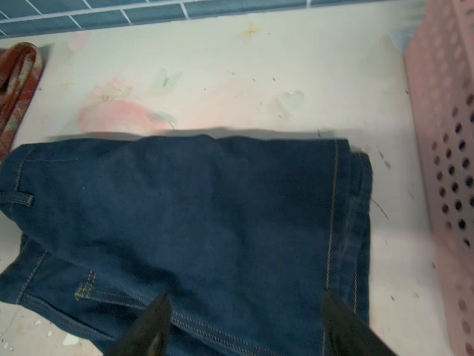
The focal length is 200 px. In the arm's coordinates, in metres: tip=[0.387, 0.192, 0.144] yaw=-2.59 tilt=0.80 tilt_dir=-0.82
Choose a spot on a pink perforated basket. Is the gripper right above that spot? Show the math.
Pink perforated basket: at (456, 48)
Spot straight below the gripper: (264, 276)
Error right in the picture ~ 0.176 m
Error up in the picture ~ 0.175 m
Picture right, in the arm's axes = (cos(yaw), sin(yaw)) = (cos(-2.59), sin(-2.59)) = (-0.852, -0.524)
Picture up, in the arm's axes = (-sin(yaw), cos(yaw)) = (0.524, -0.852)
Move = error right * picture right + error up * picture up = 0.176 * (-0.852, -0.524) + 0.175 * (0.524, -0.852) = (-0.058, -0.241) m
Goal = tip + move = (0.387, 0.192) + (-0.058, -0.241) = (0.329, -0.049) m
Distance to move = sqrt((-0.058)**2 + (-0.241)**2) = 0.248 m
Lined up (within 0.02 m)? 0.248 >= 0.02, so no
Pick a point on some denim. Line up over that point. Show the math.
Denim: at (231, 224)
Spot straight below the gripper: (264, 276)
Error right in the picture ~ -0.035 m
Error up in the picture ~ 0.051 m
Picture right, in the arm's axes = (cos(yaw), sin(yaw)) = (cos(-2.59), sin(-2.59)) = (-0.852, -0.524)
Picture up, in the arm's axes = (-sin(yaw), cos(yaw)) = (0.524, -0.852)
Move = error right * picture right + error up * picture up = -0.035 * (-0.852, -0.524) + 0.051 * (0.524, -0.852) = (0.057, -0.025) m
Goal = tip + move = (0.387, 0.192) + (0.057, -0.025) = (0.444, 0.167) m
Distance to move = sqrt(0.057**2 + (-0.025)**2) = 0.062 m
Lined up to begin with (within 0.02 m)? 0.062 >= 0.02, so no
